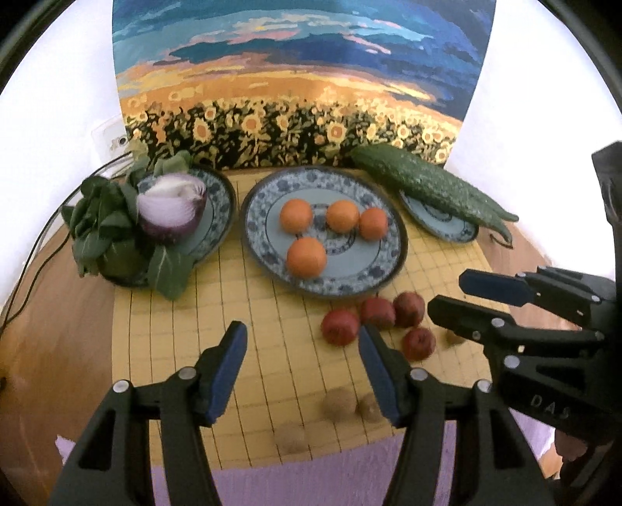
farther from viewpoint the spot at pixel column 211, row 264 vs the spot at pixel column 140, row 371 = The spot at pixel column 211, row 264
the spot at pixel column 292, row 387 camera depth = 17.1 cm
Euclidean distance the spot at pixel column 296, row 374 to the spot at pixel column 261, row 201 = 17.7 cm
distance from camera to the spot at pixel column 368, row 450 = 14.2 cm
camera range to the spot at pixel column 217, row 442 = 13.8 cm
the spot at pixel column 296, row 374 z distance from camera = 17.6 cm
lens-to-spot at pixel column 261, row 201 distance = 25.1 cm
